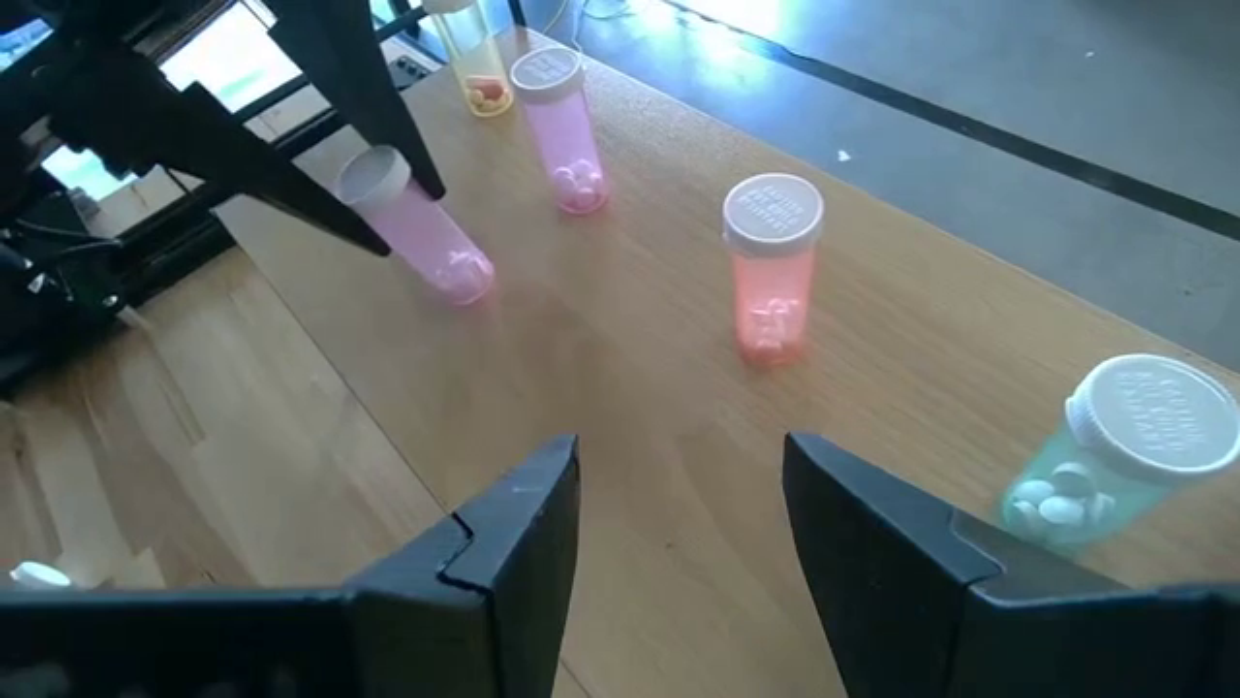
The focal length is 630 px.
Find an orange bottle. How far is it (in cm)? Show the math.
Position in the image: (772, 266)
Opposite edges: (731, 261), (813, 274)
Span in the image = √((813 − 731)² + (274 − 261)²) = 83 px
Actual span ≈ 2.4 cm
Distance from the camera = focal length × actual span ÷ span in the image = 630 × 2.4 ÷ 83 = 18.2 cm
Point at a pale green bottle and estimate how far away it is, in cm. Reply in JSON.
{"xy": [1115, 460], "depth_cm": 12.0}
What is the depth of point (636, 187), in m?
0.272
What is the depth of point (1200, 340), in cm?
120.8
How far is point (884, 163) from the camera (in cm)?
161.4
